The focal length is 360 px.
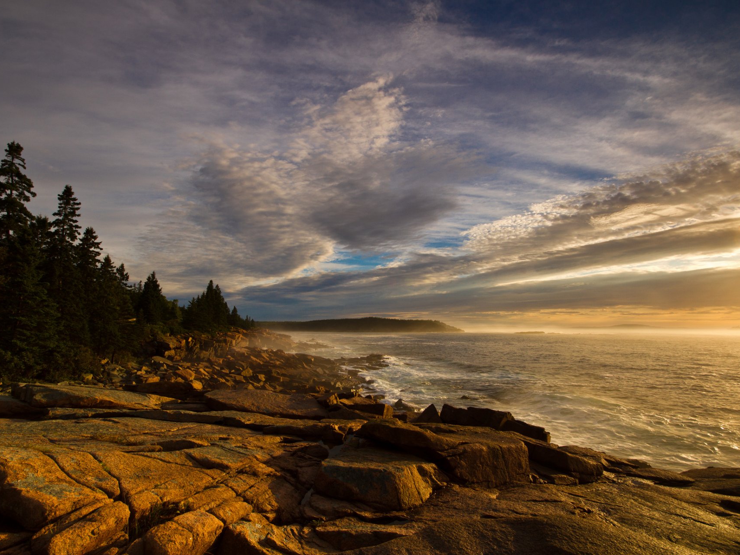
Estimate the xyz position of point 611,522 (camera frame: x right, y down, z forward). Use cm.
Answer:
(476, 483, 700)

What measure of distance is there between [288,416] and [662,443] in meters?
17.1

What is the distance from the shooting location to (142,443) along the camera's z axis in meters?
8.74

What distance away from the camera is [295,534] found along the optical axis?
636 centimetres

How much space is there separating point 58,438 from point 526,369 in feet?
139

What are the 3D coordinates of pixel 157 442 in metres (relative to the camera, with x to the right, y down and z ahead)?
(-5.27, 4.10, 8.84)

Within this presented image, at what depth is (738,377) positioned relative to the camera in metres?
35.9

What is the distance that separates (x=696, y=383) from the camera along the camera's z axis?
3200 cm

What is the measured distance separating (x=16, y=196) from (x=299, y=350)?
50314 millimetres

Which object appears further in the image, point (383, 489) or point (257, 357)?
point (257, 357)

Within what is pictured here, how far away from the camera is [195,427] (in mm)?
11054

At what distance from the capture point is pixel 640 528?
6.84 metres

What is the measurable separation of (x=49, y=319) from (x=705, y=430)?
135 ft

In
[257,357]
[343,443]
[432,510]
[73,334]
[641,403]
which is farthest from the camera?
[257,357]

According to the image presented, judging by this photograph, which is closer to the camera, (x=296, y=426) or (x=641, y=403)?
(x=296, y=426)

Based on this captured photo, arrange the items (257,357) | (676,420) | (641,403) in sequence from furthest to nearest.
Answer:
(257,357) > (641,403) > (676,420)

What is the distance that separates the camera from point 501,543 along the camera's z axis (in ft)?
19.5

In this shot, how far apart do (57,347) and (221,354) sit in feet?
77.8

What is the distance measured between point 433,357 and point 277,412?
4761cm

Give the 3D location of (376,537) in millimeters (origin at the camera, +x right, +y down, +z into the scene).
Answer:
(104, 4568, 6230)

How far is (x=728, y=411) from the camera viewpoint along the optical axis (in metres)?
21.9

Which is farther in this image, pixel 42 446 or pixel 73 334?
pixel 73 334

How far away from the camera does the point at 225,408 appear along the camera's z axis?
13.8m
